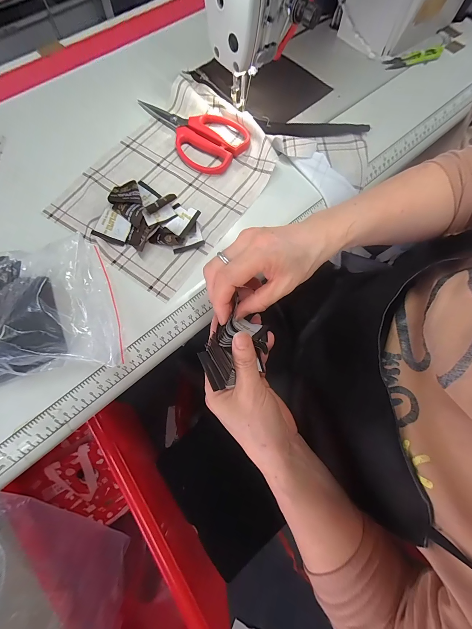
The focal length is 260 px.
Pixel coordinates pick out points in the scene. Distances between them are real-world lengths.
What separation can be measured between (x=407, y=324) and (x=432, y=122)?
0.386 m

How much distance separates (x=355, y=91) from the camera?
0.415 meters

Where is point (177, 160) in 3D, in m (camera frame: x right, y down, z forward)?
(-0.080, -0.212, 0.359)

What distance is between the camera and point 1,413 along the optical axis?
24.5cm

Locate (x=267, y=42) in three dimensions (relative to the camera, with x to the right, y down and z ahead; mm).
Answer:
(36, -308, 295)

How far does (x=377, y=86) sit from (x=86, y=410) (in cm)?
63.0

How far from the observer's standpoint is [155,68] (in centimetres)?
42.0

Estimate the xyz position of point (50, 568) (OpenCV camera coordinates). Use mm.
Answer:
(-181, 249, 255)

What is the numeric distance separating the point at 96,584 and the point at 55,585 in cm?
6.9

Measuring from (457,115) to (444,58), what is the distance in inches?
4.45

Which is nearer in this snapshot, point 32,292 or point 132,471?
point 32,292

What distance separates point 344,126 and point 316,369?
1.176 feet

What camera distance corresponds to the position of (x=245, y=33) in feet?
0.906

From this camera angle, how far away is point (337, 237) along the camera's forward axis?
23.9 cm

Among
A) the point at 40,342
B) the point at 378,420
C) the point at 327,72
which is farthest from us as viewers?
the point at 327,72

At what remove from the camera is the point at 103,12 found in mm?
1337

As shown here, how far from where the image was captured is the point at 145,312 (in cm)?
29.0

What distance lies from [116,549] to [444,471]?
40.3 cm

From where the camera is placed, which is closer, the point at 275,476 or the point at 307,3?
the point at 275,476

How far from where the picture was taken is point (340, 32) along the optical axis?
1.467 feet

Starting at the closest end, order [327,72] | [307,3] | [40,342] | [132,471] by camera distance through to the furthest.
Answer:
[40,342] → [307,3] → [327,72] → [132,471]

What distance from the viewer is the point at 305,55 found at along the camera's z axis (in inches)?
16.85

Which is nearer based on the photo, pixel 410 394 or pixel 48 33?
pixel 410 394
